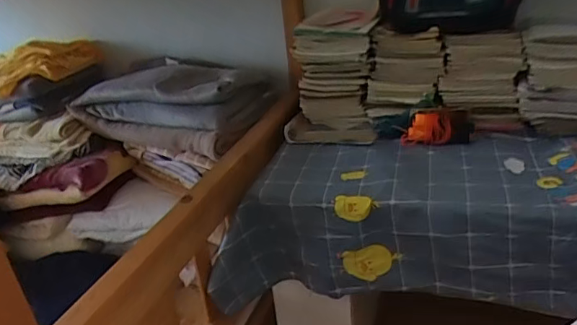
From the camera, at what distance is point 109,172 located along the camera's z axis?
5.356 feet

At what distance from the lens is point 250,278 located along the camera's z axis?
49.70 inches

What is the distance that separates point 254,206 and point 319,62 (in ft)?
1.433

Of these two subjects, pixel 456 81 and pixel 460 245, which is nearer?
pixel 460 245

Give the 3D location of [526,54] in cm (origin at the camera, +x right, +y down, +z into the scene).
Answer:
(57.6, -26.2, 117.2)

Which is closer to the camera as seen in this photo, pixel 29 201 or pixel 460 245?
pixel 460 245

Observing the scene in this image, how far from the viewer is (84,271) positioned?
5.369 ft

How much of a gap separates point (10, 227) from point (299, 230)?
1079 millimetres

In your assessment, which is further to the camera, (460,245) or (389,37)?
(389,37)

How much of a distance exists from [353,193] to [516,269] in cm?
38.0

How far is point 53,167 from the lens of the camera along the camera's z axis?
63.06 inches

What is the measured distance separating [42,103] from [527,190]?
1.555 meters

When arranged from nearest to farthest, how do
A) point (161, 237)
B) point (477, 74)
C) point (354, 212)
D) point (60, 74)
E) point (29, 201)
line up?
point (161, 237) → point (354, 212) → point (477, 74) → point (29, 201) → point (60, 74)

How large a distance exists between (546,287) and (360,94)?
0.670 m

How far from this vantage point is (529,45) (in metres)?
1.161

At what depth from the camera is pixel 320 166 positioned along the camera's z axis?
49.02 inches

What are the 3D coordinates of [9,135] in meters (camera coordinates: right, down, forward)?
(-0.981, -0.095, 1.702)

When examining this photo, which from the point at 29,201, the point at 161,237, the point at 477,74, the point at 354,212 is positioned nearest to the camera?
the point at 161,237

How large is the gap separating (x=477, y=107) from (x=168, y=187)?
3.238 feet

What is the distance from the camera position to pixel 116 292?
873 millimetres

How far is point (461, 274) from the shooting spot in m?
1.084

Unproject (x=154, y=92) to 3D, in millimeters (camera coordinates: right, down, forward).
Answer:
(-424, -221, 1534)

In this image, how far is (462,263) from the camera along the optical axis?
1.061 meters
